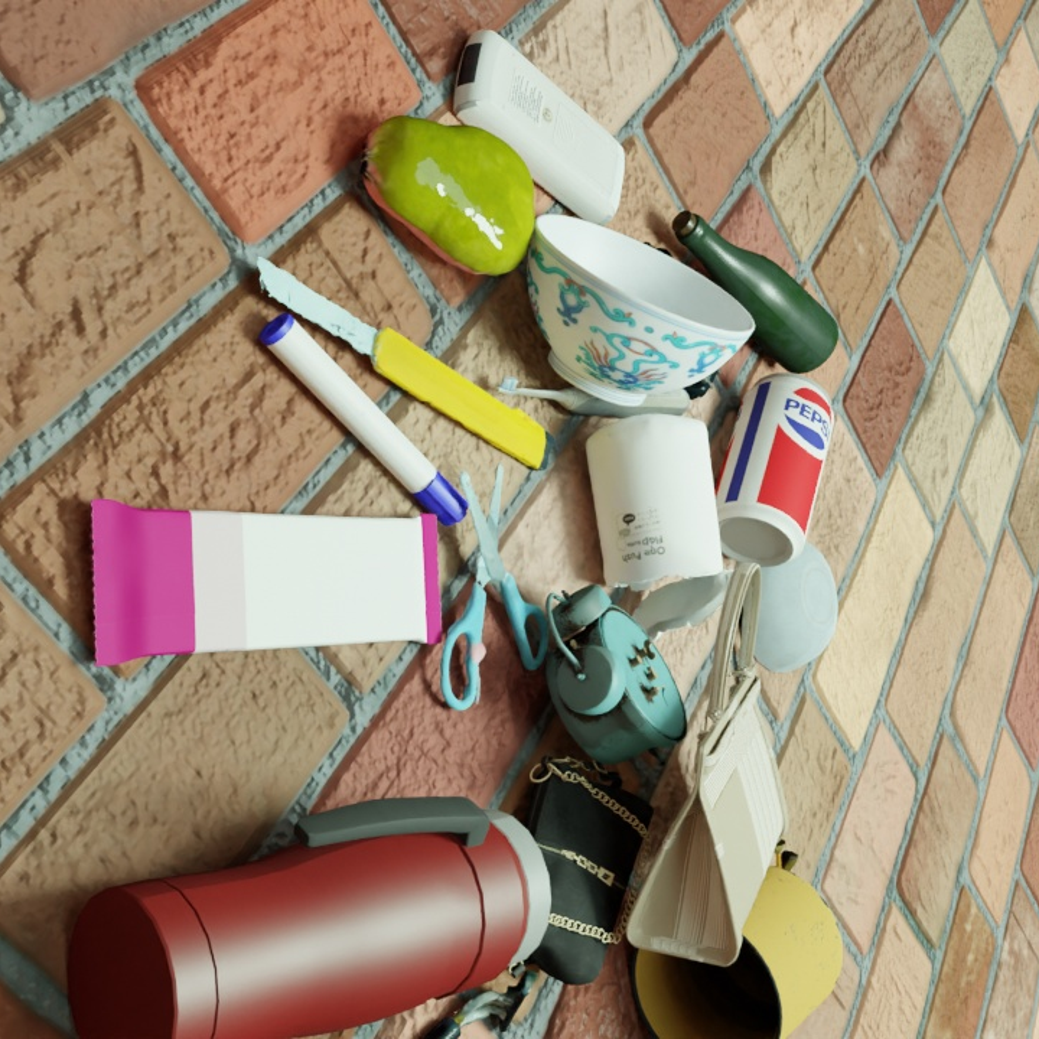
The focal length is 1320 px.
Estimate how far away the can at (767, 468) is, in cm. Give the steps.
Edge pixels: (794, 373), (748, 563)
Actual size across the line of sight ≈ 14.0 cm
Size in pixels = sqrt((794 - 748)^2 + (563 - 373)^2) = 195 px
Depth = focal length * actual size / size in pixels = 1320 * 14.0 / 195 = 94.8 cm
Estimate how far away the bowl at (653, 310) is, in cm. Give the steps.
Edge pixels: (529, 243), (745, 344)
Actual size across the line of sight ≈ 14.4 cm
Size in pixels = sqrt((745 - 529)^2 + (344 - 243)^2) = 238 px
Depth = focal length * actual size / size in pixels = 1320 * 14.4 / 238 = 79.9 cm
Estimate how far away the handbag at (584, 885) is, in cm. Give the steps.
Edge pixels: (598, 770), (542, 970)
Actual size across the line of sight ≈ 11.5 cm
Size in pixels = sqrt((598 - 542)^2 + (970 - 770)^2) = 208 px
Depth = focal length * actual size / size in pixels = 1320 * 11.5 / 208 = 73.0 cm
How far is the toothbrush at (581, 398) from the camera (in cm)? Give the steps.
Edge pixels: (498, 391), (690, 404)
Actual size across the line of sight ≈ 12.1 cm
Size in pixels = sqrt((690 - 498)^2 + (404 - 391)^2) = 192 px
Depth = focal length * actual size / size in pixels = 1320 * 12.1 / 192 = 83.2 cm
